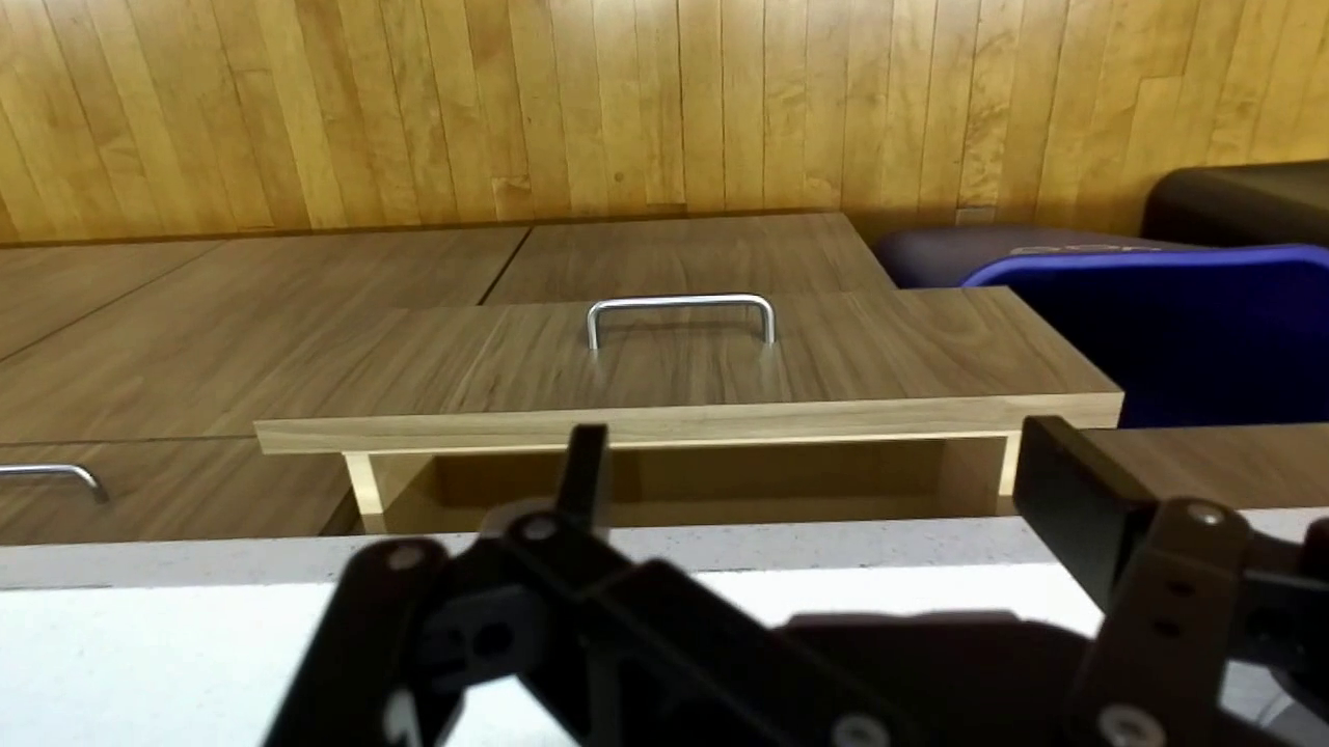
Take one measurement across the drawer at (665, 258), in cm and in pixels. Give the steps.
True span ≈ 43.1 cm
Endpoints: (509, 264), (869, 251)
Span in the image = √((869 − 509)² + (264 − 251)²) = 360 px
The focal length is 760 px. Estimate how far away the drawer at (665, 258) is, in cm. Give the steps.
Distance from the camera = focal length × true span ÷ span in the image = 760 × 43.1 ÷ 360 = 91.0 cm
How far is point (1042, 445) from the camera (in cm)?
14.9
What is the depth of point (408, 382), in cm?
41.9
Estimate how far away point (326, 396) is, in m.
0.409
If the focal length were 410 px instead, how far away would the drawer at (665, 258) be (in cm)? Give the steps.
Distance from the camera = focal length × true span ÷ span in the image = 410 × 43.1 ÷ 360 = 49.1 cm
